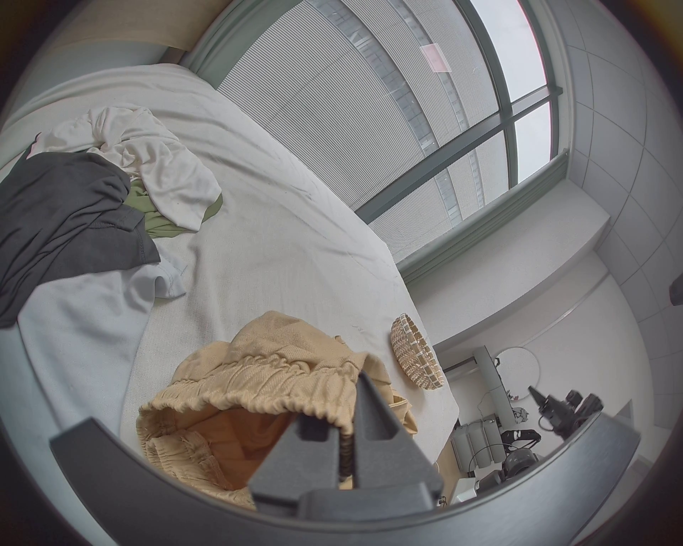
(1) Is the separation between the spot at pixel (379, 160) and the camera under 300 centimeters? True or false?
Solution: True
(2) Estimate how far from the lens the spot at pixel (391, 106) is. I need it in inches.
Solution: 35.9
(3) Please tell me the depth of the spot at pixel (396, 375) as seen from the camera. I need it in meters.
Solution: 0.470
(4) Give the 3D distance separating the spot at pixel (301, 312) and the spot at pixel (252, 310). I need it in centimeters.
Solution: 10.3
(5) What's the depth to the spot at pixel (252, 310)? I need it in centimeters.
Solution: 25.9
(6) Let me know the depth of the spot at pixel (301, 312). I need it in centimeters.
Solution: 34.0
